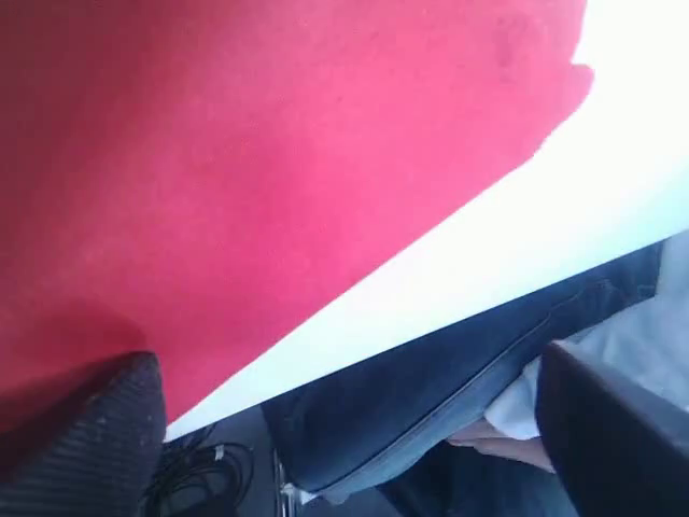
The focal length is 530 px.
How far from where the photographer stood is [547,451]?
0.247 ft

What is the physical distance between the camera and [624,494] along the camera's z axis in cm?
6.3
